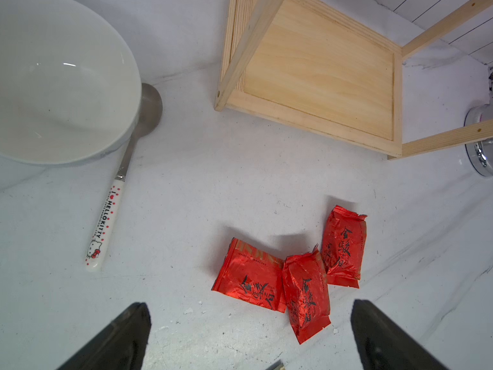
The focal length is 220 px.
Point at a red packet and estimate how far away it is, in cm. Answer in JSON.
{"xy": [249, 279], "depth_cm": 23.6}
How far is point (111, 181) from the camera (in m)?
0.215
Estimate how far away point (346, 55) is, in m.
0.319
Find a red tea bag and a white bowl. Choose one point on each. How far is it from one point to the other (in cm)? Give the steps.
Red tea bag: at (305, 285), depth ≈ 24.6 cm
White bowl: at (33, 74), depth ≈ 18.6 cm
Difference across the image ≈ 31.9 cm
Depth difference = 24.6 − 18.6 = 6.0 cm
Total distance = √(difference across the image² + depth difference²) = √(31.9² + 6.0²) = 32.5 cm
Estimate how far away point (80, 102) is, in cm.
21.0
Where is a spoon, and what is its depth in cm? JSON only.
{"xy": [151, 109], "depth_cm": 22.0}
